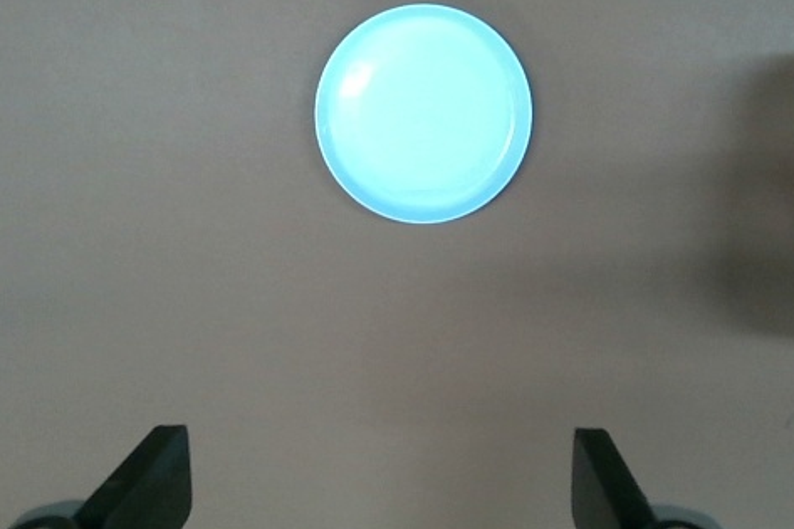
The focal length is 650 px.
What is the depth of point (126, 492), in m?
0.119
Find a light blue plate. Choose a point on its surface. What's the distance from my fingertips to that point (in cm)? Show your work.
Where the fingertips would meet: at (380, 465), depth ≈ 16.4 cm
Light blue plate: at (422, 98), depth ≈ 56.8 cm
Forward = object depth − fingertip depth = 56.8 − 16.4 = 40.4 cm
Right of the fingertips ≈ 1.1 cm
Down from the fingertips ≈ -16.7 cm
Distance = √(forward² + right² + down²) = √(40.4² + 1.1² + (-16.7)²) = 43.7 cm
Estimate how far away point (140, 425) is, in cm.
62.4
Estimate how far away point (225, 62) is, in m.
0.569
